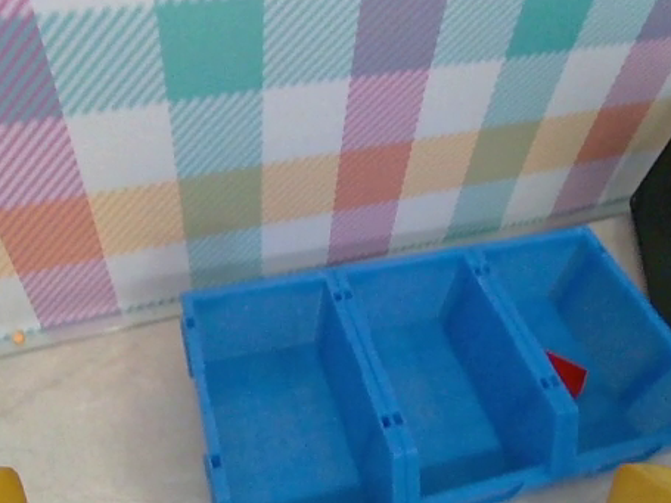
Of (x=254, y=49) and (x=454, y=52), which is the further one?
(x=454, y=52)

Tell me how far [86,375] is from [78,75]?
31.0cm

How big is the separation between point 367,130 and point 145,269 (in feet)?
0.952

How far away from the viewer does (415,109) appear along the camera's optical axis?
0.630 m

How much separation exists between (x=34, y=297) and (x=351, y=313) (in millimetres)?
347

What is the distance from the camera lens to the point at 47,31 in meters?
0.433

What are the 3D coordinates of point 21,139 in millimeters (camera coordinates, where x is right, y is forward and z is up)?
(-268, 484, 96)

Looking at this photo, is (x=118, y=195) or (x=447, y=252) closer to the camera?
(x=118, y=195)

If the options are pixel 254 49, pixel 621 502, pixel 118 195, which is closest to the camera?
pixel 621 502

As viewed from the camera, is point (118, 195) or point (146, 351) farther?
point (146, 351)

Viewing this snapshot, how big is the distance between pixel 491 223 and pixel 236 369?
0.425 metres

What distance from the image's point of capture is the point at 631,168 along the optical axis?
870mm

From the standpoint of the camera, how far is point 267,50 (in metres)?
0.514

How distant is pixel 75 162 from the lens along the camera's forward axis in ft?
1.704

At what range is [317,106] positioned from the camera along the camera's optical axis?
578mm

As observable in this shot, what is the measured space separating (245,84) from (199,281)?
0.259 m

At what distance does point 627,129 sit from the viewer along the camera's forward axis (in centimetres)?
79.6

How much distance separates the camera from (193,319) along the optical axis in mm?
528

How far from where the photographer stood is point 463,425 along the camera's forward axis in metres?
0.605

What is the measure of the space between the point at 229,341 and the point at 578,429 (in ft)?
1.257

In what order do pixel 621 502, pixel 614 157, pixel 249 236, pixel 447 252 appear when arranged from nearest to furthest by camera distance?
pixel 621 502
pixel 447 252
pixel 249 236
pixel 614 157

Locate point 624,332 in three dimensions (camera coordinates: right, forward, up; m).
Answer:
(0.309, 0.626, -0.087)

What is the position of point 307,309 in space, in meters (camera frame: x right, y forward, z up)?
(-0.030, 0.605, -0.061)
